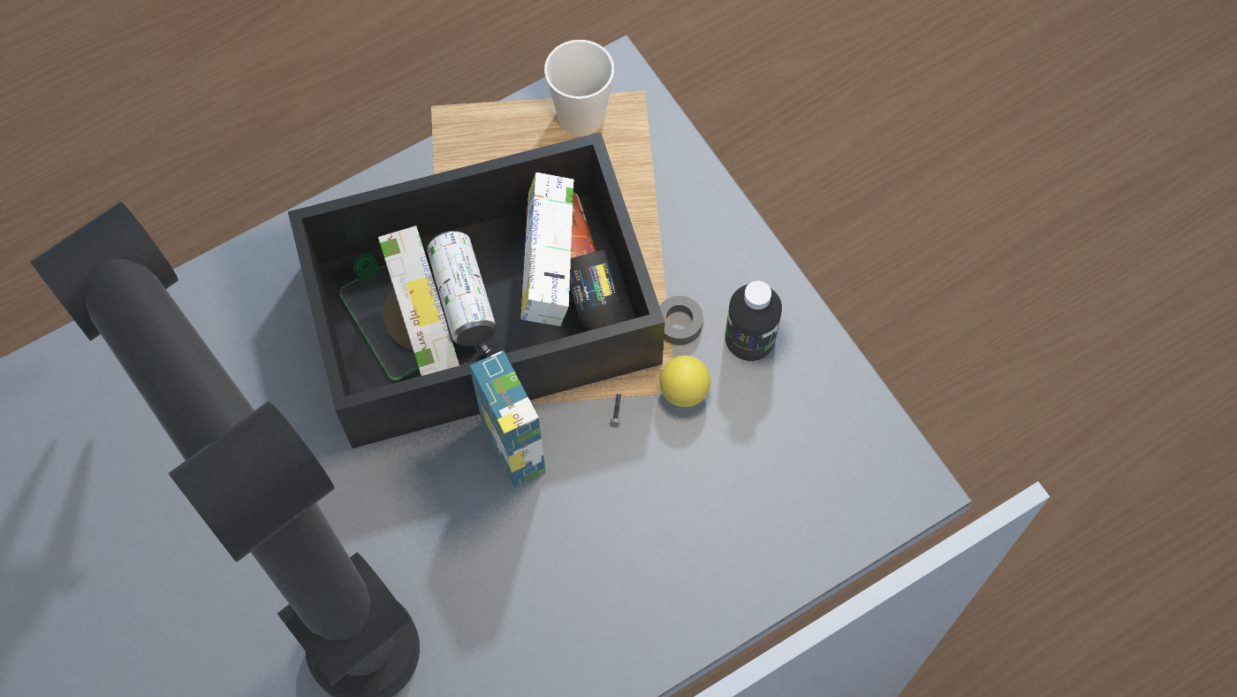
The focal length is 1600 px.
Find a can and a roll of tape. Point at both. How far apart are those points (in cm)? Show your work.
Can: at (461, 288), depth ≈ 185.8 cm
Roll of tape: at (687, 309), depth ≈ 192.4 cm
Offset across the image ≈ 26.7 cm
Depth offset = 192.4 − 185.8 = 6.6 cm
Total distance = √(offset across the image² + depth offset²) = √(26.7² + 6.6²) = 27.5 cm
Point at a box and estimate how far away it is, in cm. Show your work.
Location: (418, 301)
Edge pixels: (397, 232), (439, 369)
Apparent size = √((439 − 397)² + (369 − 232)²) = 143 px
Actual size ≈ 16.7 cm
Distance from the camera = focal length × actual size ÷ apparent size = 1600 × 16.7 ÷ 143 = 186.9 cm
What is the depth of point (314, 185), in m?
3.065
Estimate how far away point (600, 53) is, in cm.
197.5
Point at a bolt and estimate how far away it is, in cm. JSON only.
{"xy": [480, 353], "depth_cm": 190.1}
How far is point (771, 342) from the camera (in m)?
1.888
